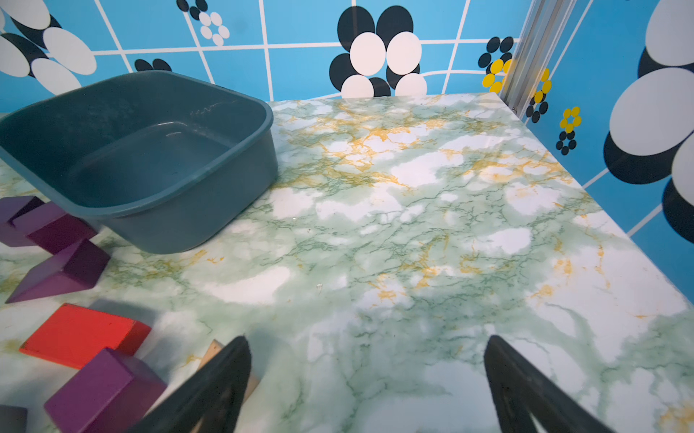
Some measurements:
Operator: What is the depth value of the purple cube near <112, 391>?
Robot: ~4.8 in
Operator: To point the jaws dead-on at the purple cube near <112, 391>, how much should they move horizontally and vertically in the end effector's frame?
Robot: left by 5.0 in, then down by 1.7 in
